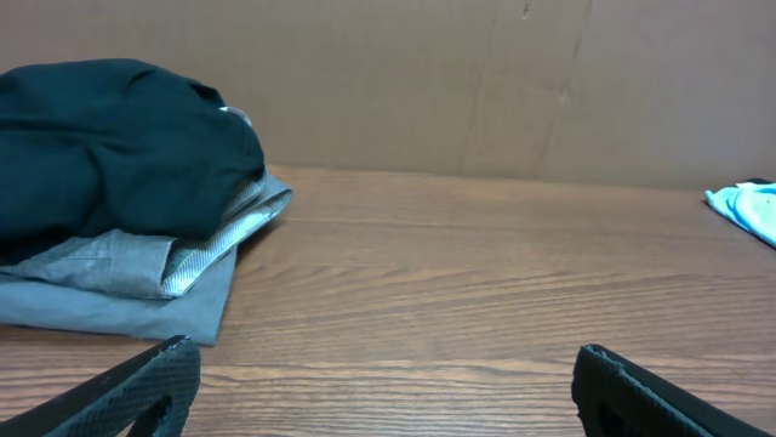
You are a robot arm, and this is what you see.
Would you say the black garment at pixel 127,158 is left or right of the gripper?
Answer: left
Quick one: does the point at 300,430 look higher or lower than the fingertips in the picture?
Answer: lower
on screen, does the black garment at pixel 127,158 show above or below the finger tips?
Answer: above
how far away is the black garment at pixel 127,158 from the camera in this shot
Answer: 305 mm
